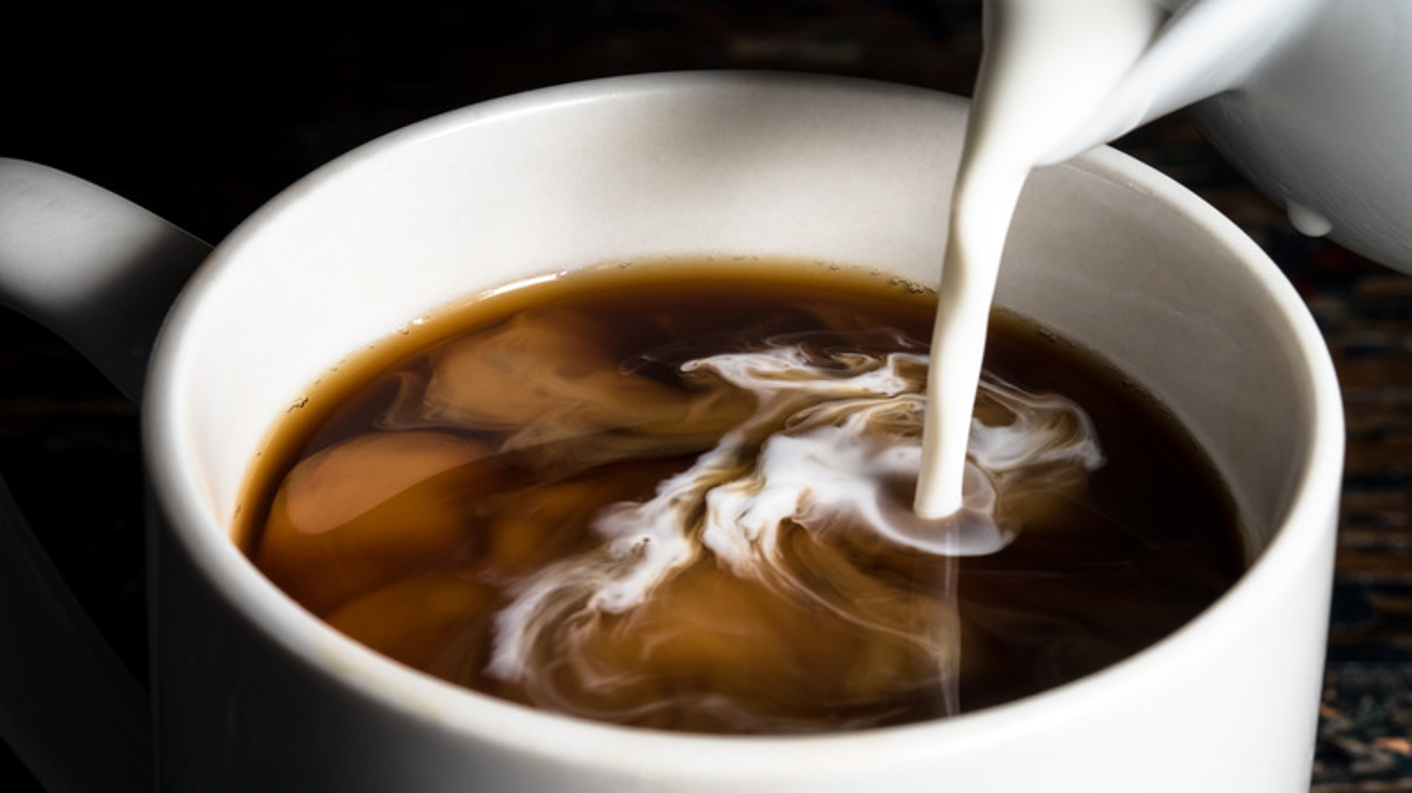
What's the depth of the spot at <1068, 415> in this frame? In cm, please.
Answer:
25.6 cm.
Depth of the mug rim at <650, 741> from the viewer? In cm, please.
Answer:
18.5 cm.
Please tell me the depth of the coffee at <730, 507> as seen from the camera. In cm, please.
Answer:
24.2 cm.
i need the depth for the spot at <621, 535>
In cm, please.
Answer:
23.9 cm.
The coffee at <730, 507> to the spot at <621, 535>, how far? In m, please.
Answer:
0.010 m.
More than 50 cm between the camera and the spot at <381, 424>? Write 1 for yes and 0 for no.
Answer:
0
